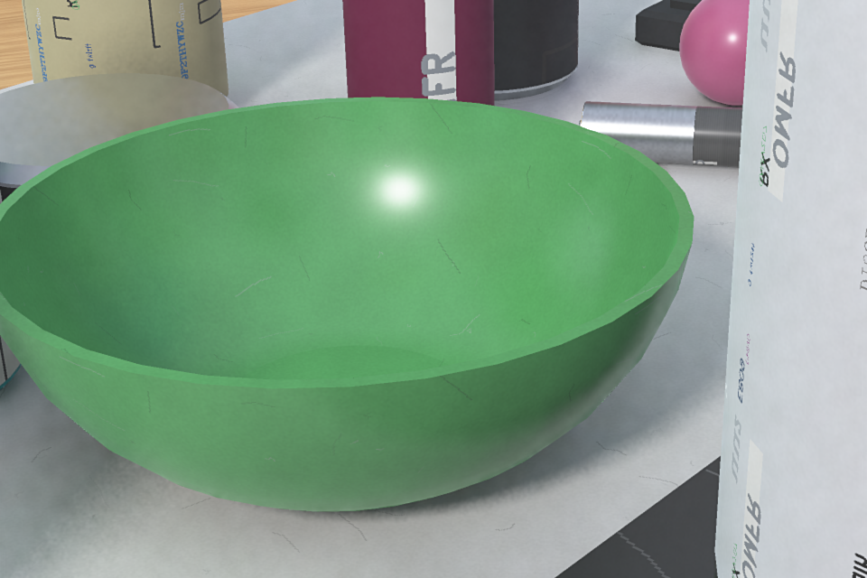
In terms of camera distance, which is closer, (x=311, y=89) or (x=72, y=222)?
(x=72, y=222)

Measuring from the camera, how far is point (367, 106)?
0.393m

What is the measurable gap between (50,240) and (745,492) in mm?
194

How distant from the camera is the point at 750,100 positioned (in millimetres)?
195

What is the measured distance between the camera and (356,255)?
393 mm

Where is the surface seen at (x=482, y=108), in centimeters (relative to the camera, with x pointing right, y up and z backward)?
(1.2, 4.5, -38.6)

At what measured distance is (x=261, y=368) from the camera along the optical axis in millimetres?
367

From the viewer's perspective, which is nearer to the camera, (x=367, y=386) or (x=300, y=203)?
(x=367, y=386)

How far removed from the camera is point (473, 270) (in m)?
0.384

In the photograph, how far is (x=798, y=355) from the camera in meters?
0.190

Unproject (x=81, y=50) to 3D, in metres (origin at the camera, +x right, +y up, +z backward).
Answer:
(-0.114, 0.077, -0.502)

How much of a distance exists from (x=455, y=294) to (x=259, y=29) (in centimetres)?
28.3

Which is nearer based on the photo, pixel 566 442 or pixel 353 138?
pixel 566 442

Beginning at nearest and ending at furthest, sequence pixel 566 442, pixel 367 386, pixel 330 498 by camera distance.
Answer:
pixel 367 386, pixel 330 498, pixel 566 442

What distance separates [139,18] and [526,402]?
269 mm

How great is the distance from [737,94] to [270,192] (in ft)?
0.643

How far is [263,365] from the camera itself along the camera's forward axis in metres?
0.368

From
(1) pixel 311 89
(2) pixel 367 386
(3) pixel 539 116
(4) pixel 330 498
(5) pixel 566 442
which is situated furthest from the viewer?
(1) pixel 311 89

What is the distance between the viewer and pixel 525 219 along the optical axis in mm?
381

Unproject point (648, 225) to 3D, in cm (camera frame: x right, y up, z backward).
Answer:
(4.8, 1.4, -34.4)

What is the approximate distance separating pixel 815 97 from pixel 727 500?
0.221 feet

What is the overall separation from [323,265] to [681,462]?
10.9 cm

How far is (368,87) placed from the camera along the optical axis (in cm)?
45.4
